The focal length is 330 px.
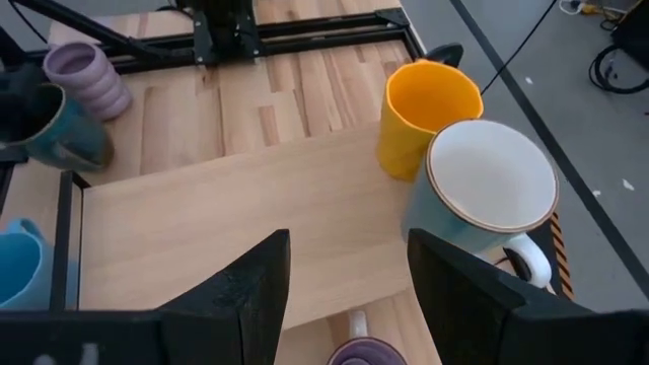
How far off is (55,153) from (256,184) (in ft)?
0.957

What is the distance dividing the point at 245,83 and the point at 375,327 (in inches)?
18.96

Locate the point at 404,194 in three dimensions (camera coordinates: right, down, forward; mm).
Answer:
(93, 11, 366)

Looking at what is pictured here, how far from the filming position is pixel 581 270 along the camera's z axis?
135.6 centimetres

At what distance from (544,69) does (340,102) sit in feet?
6.396

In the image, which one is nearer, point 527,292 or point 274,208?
point 527,292

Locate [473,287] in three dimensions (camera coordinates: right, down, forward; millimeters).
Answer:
(32, 22, 70)

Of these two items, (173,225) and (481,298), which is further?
(173,225)

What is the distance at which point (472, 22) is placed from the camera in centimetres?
215.4

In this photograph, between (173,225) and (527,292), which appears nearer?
(527,292)

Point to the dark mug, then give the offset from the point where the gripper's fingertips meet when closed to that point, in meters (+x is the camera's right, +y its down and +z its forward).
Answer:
[56, 132], offset (-0.342, -0.084, 0.301)

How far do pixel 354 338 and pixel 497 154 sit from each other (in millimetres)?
221

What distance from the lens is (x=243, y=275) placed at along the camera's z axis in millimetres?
72

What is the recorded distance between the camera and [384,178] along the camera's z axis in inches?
14.74

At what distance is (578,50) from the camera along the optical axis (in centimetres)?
206.3

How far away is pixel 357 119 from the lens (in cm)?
59.7

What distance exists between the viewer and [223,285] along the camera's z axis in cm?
6.7

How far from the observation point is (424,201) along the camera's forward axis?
0.255 metres
